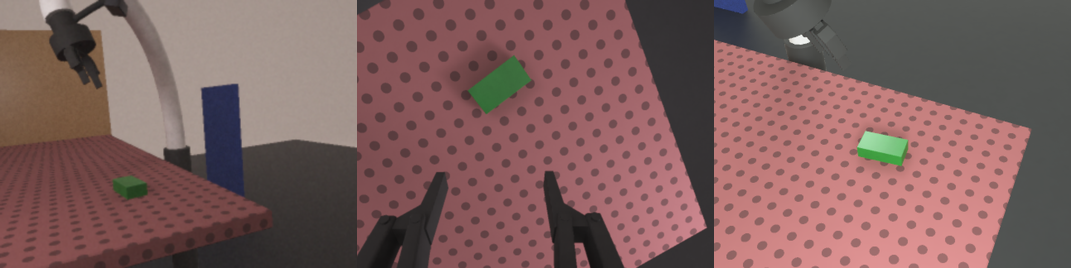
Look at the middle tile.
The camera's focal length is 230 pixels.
the block at 500,85 depth:
32.3 cm
the surface at 695,211 depth:
47.5 cm
the surface at 704,129 depth:
151.5 cm
the surface at 478,16 depth:
32.2 cm
the surface at 514,196 depth:
39.0 cm
the surface at 508,0 depth:
32.6 cm
range to the surface at 525,212:
40.0 cm
